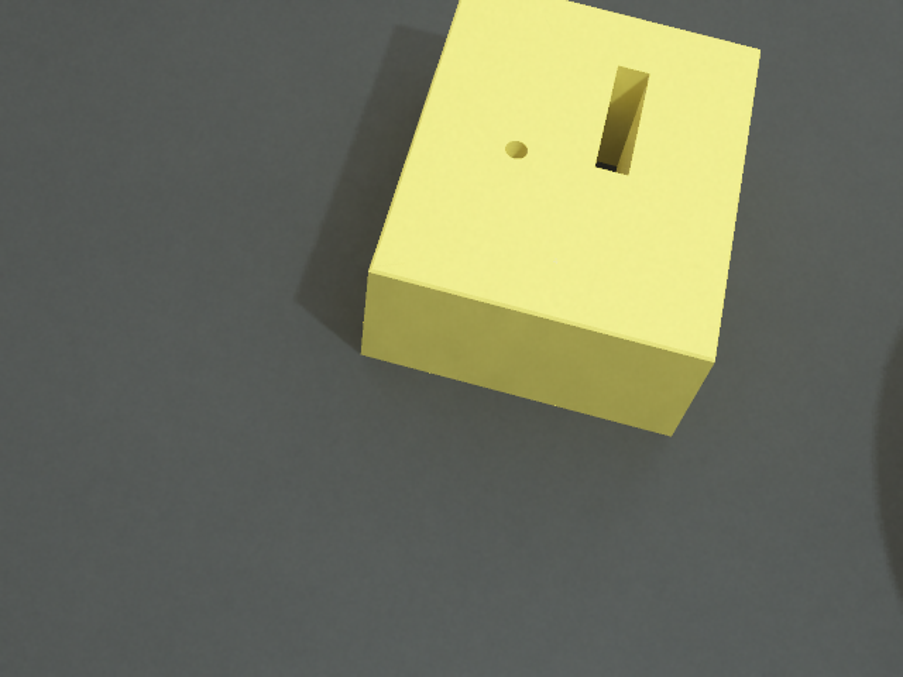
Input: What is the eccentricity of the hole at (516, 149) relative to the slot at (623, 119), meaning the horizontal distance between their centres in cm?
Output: 2.3
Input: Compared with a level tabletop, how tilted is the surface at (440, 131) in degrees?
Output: 0
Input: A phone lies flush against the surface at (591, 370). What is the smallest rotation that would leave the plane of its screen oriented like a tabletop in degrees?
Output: 90
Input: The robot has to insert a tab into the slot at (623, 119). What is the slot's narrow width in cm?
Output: 0.7
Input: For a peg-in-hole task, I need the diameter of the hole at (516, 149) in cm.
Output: 0.4
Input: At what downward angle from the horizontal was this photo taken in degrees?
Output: 59
